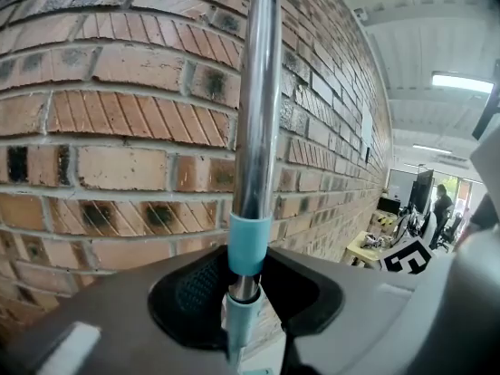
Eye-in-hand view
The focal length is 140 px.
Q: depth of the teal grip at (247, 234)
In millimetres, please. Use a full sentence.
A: By my estimate, the teal grip at (247, 234) is 73 millimeters from the camera.
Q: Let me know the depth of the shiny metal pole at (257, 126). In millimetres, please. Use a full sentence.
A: The camera is separated from the shiny metal pole at (257, 126) by 64 millimeters.
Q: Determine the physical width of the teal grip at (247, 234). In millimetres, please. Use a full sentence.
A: The physical width of the teal grip at (247, 234) comes out to 23 millimeters.
